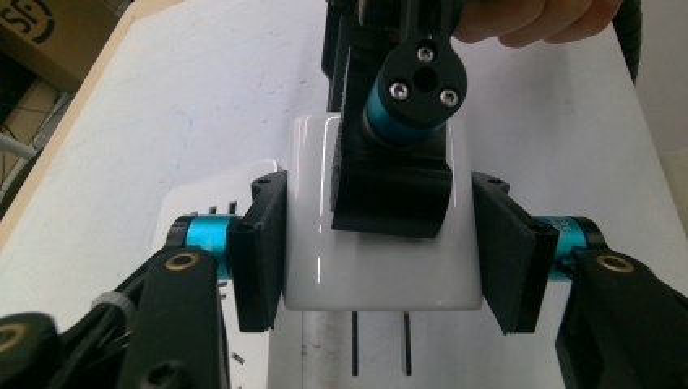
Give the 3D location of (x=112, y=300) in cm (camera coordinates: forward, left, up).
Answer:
(6.7, 4.4, -2.0)

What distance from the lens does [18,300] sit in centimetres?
29.0

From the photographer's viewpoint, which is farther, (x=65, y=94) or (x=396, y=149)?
(x=65, y=94)

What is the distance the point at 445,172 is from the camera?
0.075 m

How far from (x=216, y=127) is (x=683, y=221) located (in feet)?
0.956

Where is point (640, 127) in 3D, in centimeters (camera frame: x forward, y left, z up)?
(16.1, -13.7, 3.1)

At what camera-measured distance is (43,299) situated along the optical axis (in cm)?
27.8

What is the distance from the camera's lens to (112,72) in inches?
16.77

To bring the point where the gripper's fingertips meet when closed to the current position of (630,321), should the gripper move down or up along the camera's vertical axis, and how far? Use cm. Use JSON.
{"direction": "down", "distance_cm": 1.8}

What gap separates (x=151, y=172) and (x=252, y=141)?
0.334 ft

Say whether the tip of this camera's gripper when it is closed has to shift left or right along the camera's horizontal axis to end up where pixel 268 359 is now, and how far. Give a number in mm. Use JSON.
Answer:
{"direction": "left", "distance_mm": 42}

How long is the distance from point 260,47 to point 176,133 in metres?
0.108

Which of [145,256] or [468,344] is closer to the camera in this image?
[468,344]

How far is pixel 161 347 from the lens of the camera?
4.9cm

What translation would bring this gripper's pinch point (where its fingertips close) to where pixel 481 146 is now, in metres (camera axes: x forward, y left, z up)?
(0.077, -0.063, 0.028)

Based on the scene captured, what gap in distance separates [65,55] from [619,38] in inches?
104.39

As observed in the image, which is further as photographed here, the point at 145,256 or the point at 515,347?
the point at 145,256

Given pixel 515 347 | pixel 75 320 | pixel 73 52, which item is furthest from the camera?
pixel 73 52

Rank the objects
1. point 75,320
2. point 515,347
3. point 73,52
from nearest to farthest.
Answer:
1. point 515,347
2. point 75,320
3. point 73,52

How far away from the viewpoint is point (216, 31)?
365mm

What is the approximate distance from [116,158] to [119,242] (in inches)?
4.00

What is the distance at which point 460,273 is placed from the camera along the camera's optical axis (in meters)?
0.086

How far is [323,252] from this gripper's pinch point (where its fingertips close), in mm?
32

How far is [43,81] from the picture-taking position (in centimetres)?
212.5

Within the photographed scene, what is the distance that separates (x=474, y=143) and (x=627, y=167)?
2.66 inches

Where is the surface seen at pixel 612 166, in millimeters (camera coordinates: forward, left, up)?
(158, -122, 13)

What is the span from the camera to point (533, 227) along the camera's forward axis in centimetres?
7.0
